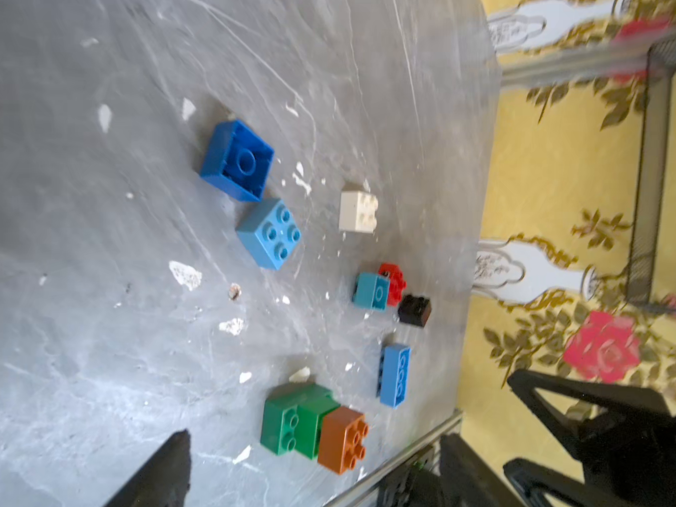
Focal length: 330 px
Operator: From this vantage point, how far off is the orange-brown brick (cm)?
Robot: 22.7 centimetres
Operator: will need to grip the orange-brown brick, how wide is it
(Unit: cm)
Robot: 2.9 centimetres
